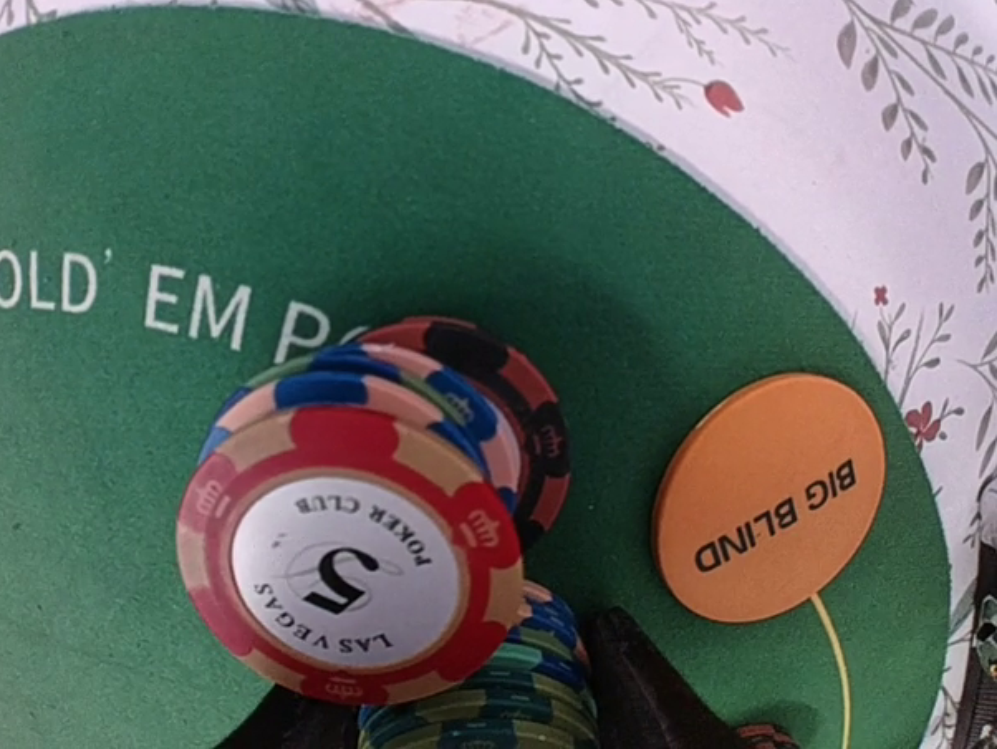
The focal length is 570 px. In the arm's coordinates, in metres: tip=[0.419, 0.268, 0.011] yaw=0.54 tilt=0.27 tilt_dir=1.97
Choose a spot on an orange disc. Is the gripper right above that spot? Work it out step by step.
Orange disc: at (770, 492)
Where the gripper would land: (477, 637)
Offset right in the image ≈ 0.051 m
Offset up in the image ≈ 0.027 m
Image right, in the arm's axes = (cos(yaw), sin(yaw)) = (cos(0.54), sin(0.54)) = (0.858, 0.514)
Image up, in the arm's axes = (-sin(yaw), cos(yaw)) = (-0.514, 0.858)
Move = offset right * image right + offset up * image up = 0.051 * (0.858, 0.514) + 0.027 * (-0.514, 0.858) = (0.030, 0.049) m
Target = tip + move = (0.419, 0.268) + (0.030, 0.049) = (0.449, 0.317) m
Distance to move = sqrt(0.030^2 + 0.049^2) = 0.057 m
Lined up (within 0.02 m)? 0.057 >= 0.02, so no
